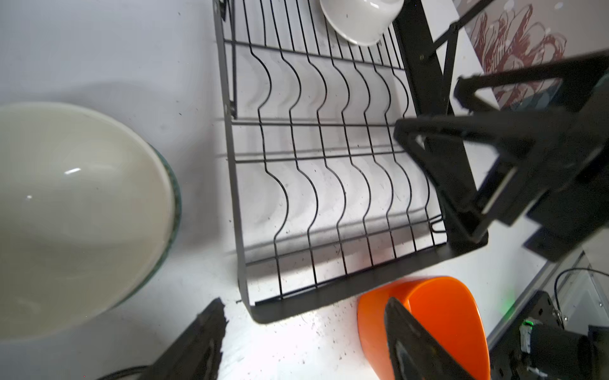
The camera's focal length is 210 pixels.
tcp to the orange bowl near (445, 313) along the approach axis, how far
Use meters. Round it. I'd say 0.09 m.
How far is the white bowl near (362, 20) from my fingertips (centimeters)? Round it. The gap is 31 cm.
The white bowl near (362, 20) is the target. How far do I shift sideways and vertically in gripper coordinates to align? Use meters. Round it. To center the white bowl near (362, 20) on the tool axis, the gripper moves 0.08 m to the right and 0.14 m up.
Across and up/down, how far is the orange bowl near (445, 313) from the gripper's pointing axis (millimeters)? It's 160 mm to the right and 139 mm down in the gripper's frame.
